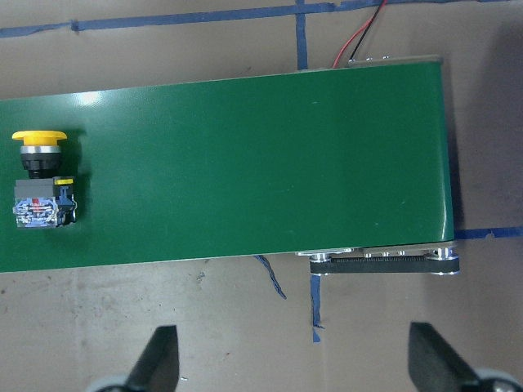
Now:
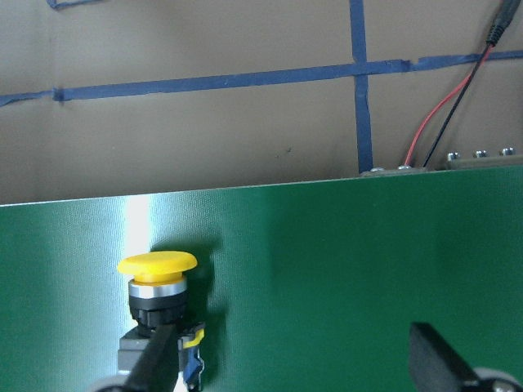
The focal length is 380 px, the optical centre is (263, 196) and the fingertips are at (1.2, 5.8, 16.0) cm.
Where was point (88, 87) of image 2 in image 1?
[97, 20]
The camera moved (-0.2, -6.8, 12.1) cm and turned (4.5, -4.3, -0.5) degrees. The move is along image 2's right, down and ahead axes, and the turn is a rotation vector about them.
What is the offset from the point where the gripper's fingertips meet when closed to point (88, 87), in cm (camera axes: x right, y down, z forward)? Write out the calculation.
Same point in image 1: (97, 20)
Lens distortion: small
With the camera's turn undone = (97, 20) rotated by (-4.5, 4.3, 0.5) degrees = (136, 58)
Parallax in x = 136 - 88 = 48 px
Pixels from centre = 136 - 263 = -127 px
Depth = (focal length * move right - pixels from centre * move ahead) / parallax = (380 * (-0.2) - (-127) * 12.1) / 48 = (-76 - (-1536.7)) / 48 = 1460.7 / 48 = 30.4 cm
Right of the camera = (x - centre x) * depth / focal length = (88 - 263) * 30.4 / 380 = -14.0 cm
Down from the camera = (y - centre y) * depth / focal length = (87 - 196) * 30.4 / 380 = -8.7 cm
Offset = (right, down, depth) - fingertips = (-14.0, -8.7, 30.4) - (1.2, 5.8, 16.0) = (-15.2, -14.5, 14.4) cm
If I closed now, would that point be between the fingertips? no
